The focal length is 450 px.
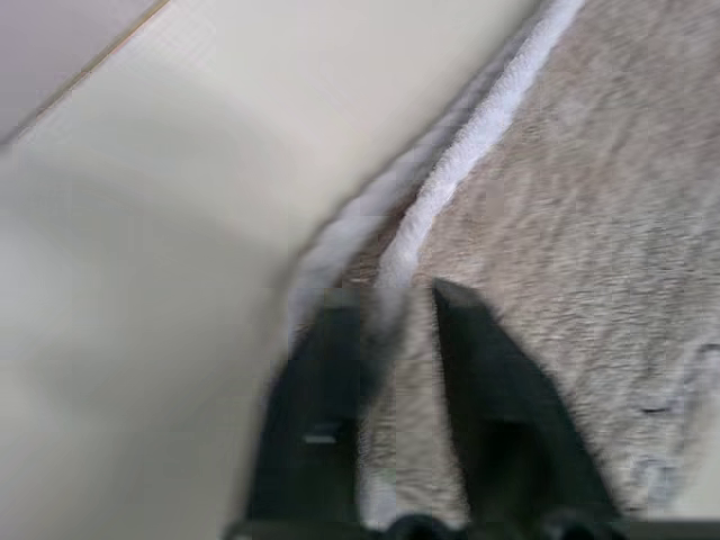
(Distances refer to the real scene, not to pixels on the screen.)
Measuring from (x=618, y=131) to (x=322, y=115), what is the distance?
9.3 cm

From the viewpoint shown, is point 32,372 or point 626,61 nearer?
point 32,372

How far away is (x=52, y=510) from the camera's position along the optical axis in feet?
0.342

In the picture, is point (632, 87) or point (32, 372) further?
point (632, 87)

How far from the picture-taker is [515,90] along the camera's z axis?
0.132 meters

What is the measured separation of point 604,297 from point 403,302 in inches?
2.34

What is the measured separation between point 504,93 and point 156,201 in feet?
0.343

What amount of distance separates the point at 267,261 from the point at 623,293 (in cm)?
10.1

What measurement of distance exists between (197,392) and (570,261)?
106 mm

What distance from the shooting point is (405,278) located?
4.28 inches

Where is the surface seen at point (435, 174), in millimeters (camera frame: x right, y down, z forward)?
(20, -26, 117)

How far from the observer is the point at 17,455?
105 mm

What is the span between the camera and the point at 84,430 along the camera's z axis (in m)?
0.109

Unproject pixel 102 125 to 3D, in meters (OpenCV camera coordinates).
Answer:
(-0.073, -0.042, 0.125)

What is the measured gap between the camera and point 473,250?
116 millimetres

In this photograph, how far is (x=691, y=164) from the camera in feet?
0.465

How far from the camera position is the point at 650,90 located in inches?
5.77

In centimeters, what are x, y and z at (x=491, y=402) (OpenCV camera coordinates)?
(2.0, 2.0, 6.7)

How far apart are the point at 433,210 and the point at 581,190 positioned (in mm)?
47

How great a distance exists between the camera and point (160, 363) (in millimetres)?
115
